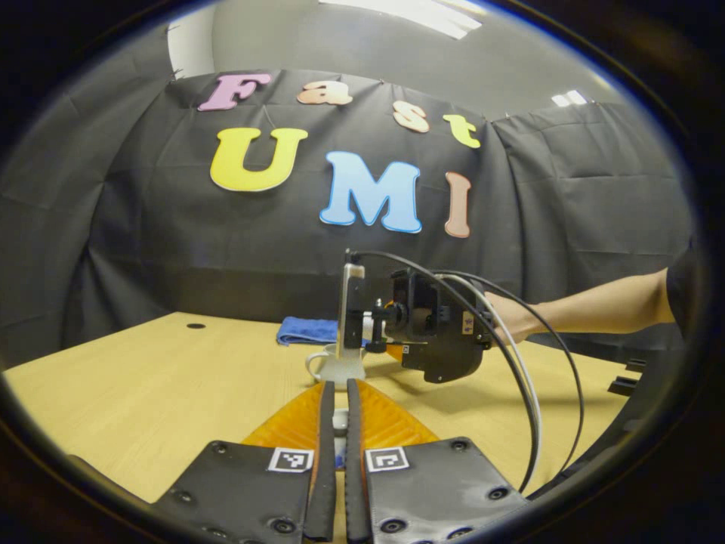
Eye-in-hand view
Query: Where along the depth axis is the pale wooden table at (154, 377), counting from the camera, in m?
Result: 0.242 metres
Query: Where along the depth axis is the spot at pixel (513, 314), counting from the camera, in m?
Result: 0.275 metres
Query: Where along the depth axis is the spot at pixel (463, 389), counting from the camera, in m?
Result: 0.369 metres
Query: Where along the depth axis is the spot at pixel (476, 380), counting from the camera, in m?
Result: 0.407 metres
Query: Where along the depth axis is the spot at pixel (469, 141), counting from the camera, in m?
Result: 1.064 metres
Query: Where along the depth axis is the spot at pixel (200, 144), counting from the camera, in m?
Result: 0.662 metres
